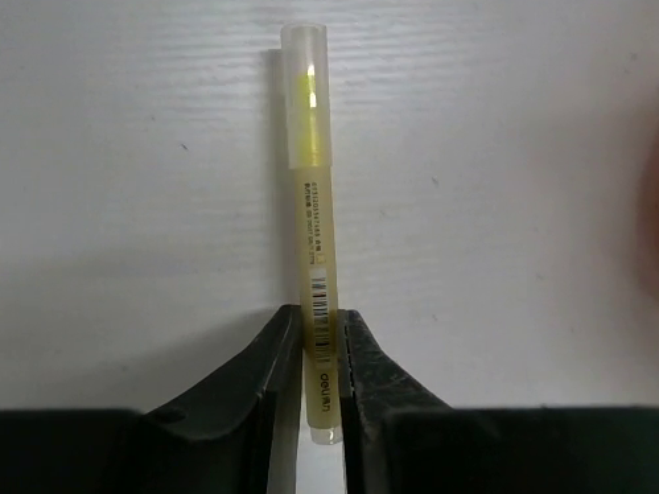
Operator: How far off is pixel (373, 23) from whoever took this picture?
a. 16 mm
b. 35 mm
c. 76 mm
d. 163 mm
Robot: d
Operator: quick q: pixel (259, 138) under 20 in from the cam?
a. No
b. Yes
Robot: b
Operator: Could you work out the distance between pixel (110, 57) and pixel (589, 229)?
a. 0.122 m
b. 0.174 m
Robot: b
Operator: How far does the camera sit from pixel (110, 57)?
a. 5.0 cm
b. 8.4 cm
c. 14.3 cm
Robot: c
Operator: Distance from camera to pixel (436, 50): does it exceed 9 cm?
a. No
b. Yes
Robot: b
